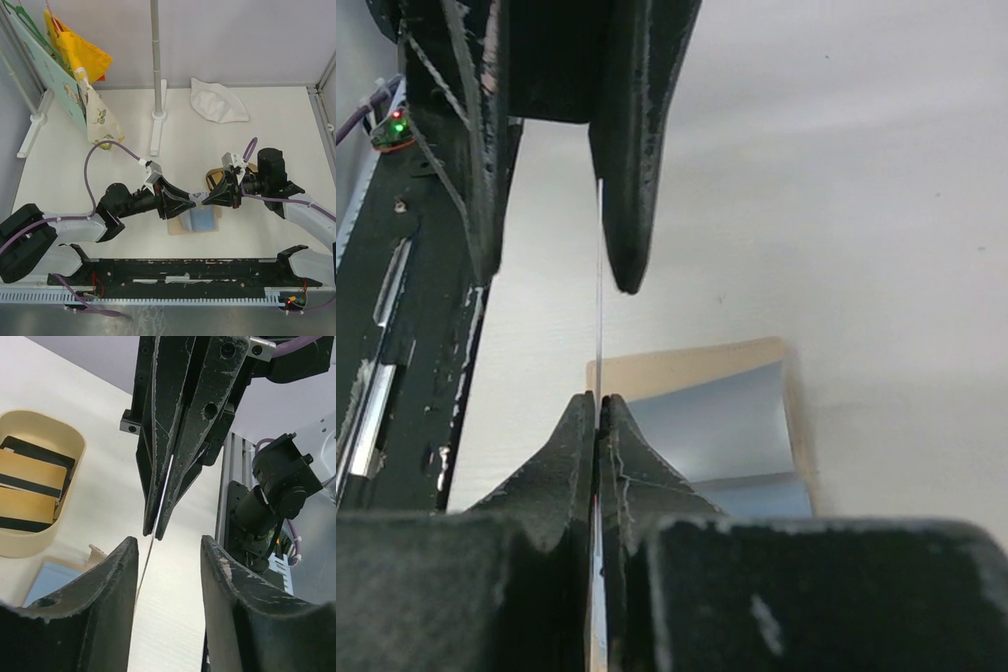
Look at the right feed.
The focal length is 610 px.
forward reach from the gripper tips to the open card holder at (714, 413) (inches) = 2.7
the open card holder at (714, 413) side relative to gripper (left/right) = right
